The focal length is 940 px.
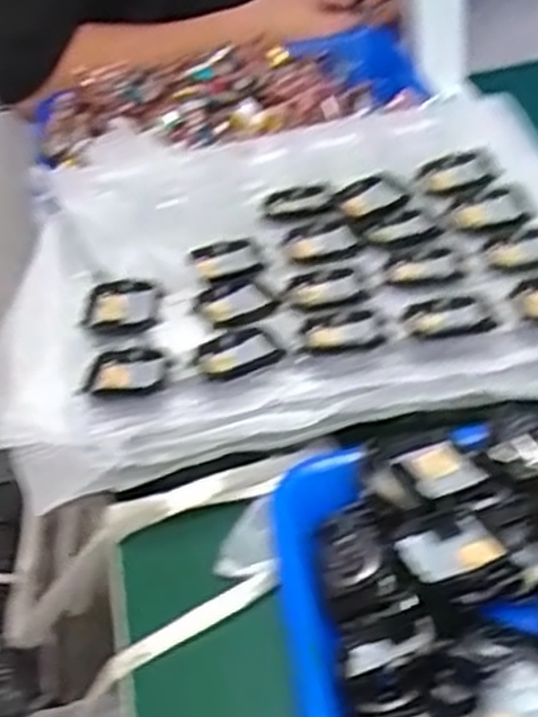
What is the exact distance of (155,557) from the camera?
48.4cm

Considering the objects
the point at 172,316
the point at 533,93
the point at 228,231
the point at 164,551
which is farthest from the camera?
the point at 533,93

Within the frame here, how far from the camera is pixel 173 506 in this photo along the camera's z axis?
1.538 feet

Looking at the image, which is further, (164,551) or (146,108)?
(146,108)

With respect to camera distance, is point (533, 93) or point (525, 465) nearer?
point (525, 465)

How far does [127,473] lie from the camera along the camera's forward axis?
49.2cm

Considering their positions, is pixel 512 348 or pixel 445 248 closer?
pixel 512 348

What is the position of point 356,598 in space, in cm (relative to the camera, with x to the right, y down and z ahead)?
(3.8, 10.4, 40.7)

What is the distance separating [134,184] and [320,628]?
0.38 meters

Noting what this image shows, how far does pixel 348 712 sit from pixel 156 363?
0.22 meters

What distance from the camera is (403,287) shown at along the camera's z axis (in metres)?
0.53

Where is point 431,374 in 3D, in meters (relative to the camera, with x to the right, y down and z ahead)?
(0.084, 0.008, 0.497)

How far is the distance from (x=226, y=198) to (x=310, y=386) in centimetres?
20.0

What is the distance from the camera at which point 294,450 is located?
495mm

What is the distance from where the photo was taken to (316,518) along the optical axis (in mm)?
460

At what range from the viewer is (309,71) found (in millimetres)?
761

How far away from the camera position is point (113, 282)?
562 millimetres

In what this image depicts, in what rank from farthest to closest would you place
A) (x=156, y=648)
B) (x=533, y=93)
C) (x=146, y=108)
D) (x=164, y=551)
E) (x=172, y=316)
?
(x=533, y=93) > (x=146, y=108) > (x=172, y=316) > (x=164, y=551) > (x=156, y=648)

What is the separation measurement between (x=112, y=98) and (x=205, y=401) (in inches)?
16.37

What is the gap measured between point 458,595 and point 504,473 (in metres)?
0.07

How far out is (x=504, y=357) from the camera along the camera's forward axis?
495 millimetres

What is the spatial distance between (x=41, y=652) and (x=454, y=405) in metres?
0.70

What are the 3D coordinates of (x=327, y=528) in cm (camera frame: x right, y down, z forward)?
(2.8, 8.3, 45.6)
